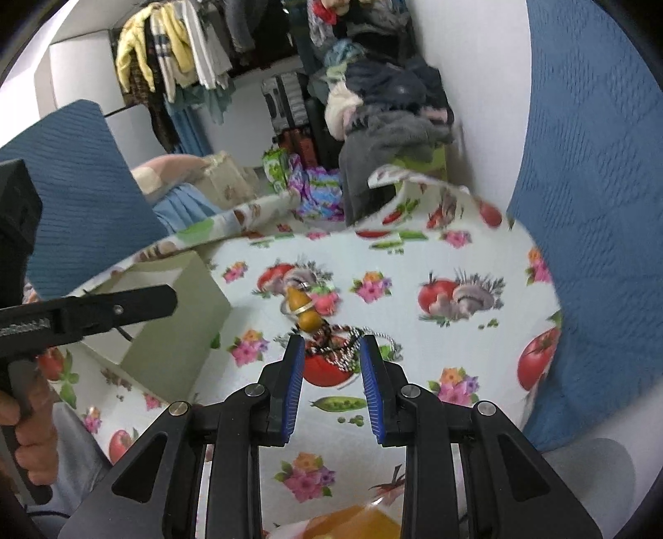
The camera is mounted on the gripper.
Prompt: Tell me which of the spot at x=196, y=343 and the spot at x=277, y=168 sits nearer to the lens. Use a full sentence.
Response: Out of the spot at x=196, y=343 and the spot at x=277, y=168, closest to the camera is the spot at x=196, y=343.

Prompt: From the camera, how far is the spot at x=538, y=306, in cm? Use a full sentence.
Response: The camera sees the spot at x=538, y=306 at a depth of 20.3 cm.

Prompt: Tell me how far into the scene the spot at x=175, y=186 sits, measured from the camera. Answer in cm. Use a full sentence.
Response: The spot at x=175, y=186 lies at roughly 58.4 cm from the camera.

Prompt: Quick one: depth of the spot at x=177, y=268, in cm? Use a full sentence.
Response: The distance between the camera and the spot at x=177, y=268 comes out to 32.2 cm.

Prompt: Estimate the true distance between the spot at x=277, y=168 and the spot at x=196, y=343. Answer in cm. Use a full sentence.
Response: The vector from the spot at x=277, y=168 to the spot at x=196, y=343 has a length of 132.7 cm.

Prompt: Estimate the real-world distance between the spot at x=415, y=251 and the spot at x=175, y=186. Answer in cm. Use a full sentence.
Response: The distance from the spot at x=415, y=251 to the spot at x=175, y=186 is 63.3 cm.

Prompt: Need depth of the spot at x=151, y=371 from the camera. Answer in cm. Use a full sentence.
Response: The distance from the camera to the spot at x=151, y=371 is 21.3 cm.

